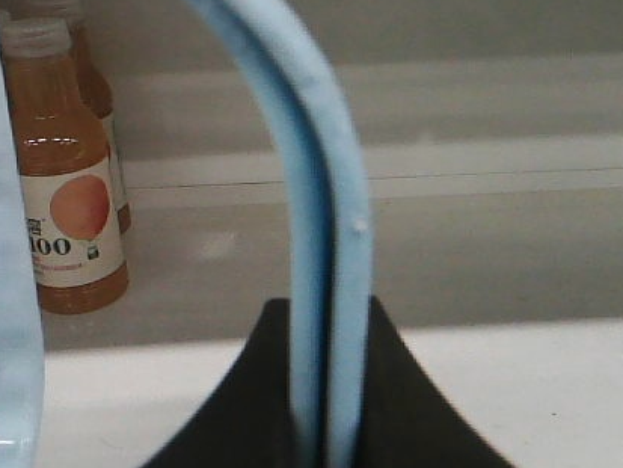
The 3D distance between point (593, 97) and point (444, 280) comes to 22 cm.
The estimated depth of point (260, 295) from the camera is 55 cm.
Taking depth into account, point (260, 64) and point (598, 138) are 60 cm apart.
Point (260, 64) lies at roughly 8 cm from the camera.
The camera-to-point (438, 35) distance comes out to 59 cm.
